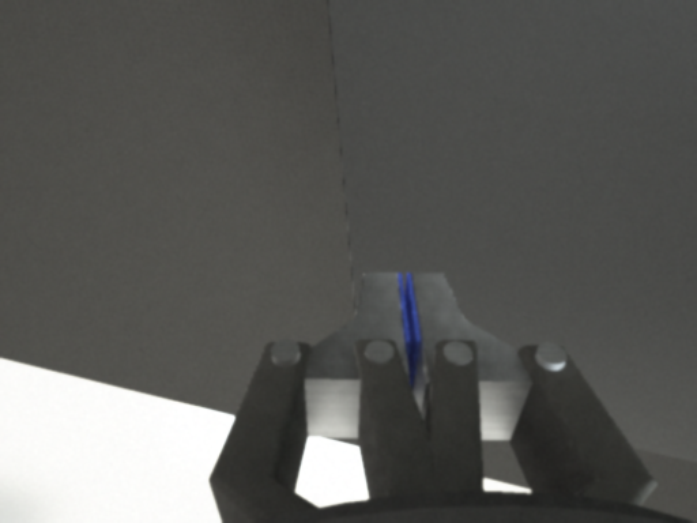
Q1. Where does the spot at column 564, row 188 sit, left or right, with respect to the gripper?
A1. right

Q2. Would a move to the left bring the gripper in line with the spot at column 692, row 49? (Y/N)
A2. N

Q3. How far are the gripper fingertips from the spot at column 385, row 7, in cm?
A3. 33.5 cm

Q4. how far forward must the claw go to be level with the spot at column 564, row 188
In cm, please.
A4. 34.1 cm

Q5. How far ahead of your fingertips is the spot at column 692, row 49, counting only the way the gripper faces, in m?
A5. 0.285 m

